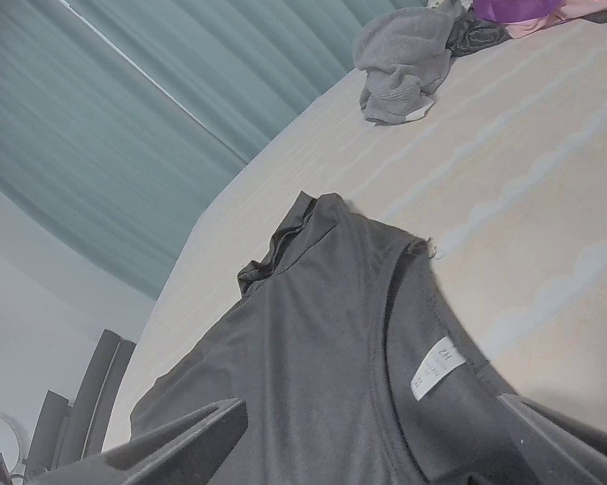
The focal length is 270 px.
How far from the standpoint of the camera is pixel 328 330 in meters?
0.20

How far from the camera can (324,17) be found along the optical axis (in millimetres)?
1180

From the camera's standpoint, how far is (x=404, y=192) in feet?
0.79

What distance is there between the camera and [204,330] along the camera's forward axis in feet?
1.38

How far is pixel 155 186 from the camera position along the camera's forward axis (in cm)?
179.4

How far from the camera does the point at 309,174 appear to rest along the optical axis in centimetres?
47.5

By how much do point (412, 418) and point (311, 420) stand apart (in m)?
0.07

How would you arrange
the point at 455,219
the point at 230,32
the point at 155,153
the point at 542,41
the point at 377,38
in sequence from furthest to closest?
the point at 155,153, the point at 230,32, the point at 377,38, the point at 542,41, the point at 455,219

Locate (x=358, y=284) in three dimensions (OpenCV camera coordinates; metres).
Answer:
(0.042, 0.033, 0.210)

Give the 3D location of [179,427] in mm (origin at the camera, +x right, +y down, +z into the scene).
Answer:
(-38, 52, 68)

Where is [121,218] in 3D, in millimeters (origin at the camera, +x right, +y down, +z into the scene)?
(-1373, -197, 1934)

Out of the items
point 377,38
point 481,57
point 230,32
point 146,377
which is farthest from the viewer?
point 230,32

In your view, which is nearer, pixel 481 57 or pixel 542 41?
pixel 542 41

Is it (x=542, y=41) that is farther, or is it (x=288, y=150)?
(x=288, y=150)

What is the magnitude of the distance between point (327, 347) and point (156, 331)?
28.15 inches

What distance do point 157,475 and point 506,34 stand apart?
0.54 meters

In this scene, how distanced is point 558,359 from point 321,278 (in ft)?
0.65

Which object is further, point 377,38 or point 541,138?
point 377,38

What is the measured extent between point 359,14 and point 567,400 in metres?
1.66

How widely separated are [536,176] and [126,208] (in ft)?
7.50

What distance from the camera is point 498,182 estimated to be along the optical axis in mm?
164

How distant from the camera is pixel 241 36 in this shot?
4.088ft

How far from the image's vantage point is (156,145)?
63.79 inches
